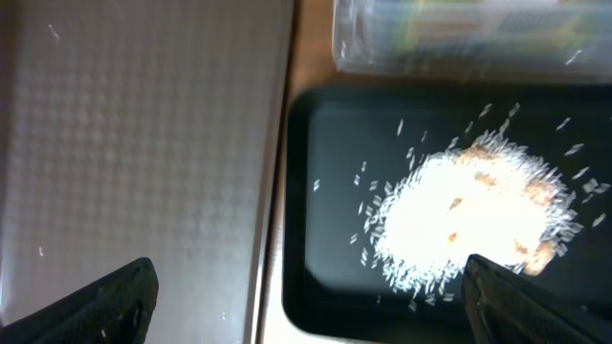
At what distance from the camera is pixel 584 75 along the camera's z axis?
21.5 cm

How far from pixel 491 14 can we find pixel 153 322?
1.236 ft

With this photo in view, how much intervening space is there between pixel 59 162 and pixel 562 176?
44.6 centimetres

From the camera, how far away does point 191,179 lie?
285 mm

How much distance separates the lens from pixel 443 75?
9.53 inches

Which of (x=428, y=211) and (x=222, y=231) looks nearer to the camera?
(x=428, y=211)

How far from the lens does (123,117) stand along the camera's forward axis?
0.968 feet

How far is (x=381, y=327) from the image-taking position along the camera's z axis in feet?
0.790

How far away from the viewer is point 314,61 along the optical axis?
26.3cm

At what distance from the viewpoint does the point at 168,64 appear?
286 mm

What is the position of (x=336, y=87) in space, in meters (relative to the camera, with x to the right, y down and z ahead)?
(0.027, -0.067, 0.251)

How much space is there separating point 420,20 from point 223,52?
165mm

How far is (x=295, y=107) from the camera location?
0.239 metres

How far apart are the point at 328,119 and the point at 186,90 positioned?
5.24 inches

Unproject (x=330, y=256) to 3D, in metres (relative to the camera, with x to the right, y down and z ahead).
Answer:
(0.023, 0.073, 0.265)

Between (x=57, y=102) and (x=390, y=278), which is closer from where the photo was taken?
(x=390, y=278)

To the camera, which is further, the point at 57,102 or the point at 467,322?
the point at 57,102

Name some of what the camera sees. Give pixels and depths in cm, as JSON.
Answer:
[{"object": "glossy black tray", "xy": [335, 143], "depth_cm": 26.2}]
